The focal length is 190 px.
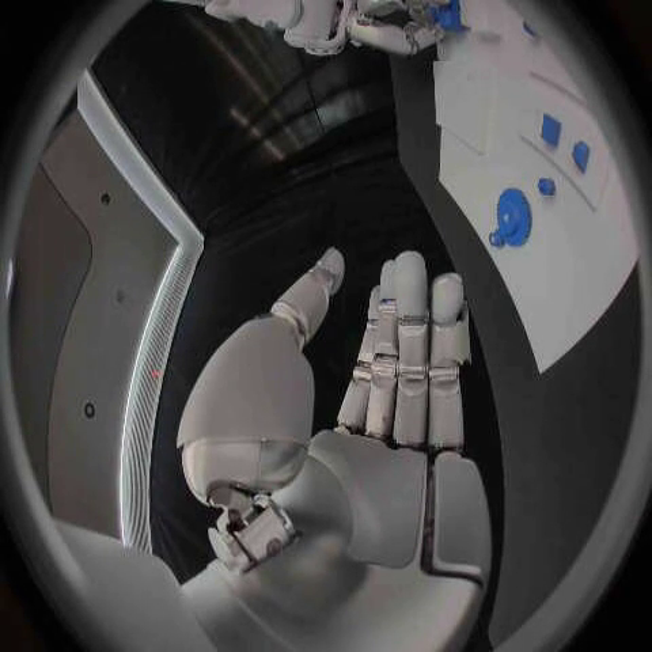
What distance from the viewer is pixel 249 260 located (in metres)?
1.086

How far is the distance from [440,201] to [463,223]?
116 mm

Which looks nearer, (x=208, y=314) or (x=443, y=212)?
(x=443, y=212)

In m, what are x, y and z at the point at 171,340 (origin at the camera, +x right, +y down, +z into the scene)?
(-1.270, 0.094, 1.179)

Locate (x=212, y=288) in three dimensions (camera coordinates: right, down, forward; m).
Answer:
(-0.834, -0.216, 1.170)

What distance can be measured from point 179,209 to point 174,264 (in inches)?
17.00

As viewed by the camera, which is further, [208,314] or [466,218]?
[208,314]

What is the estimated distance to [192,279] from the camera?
137.3 cm

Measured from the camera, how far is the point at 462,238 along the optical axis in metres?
0.308

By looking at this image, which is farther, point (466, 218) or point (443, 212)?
point (443, 212)

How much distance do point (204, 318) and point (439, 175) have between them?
4.509 feet

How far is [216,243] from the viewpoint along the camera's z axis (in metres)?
1.372

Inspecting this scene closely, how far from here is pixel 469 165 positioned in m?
0.200

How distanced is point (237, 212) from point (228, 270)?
533mm

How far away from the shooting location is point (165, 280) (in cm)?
113.5

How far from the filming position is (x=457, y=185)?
26.3cm

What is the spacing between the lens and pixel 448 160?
10.22 inches
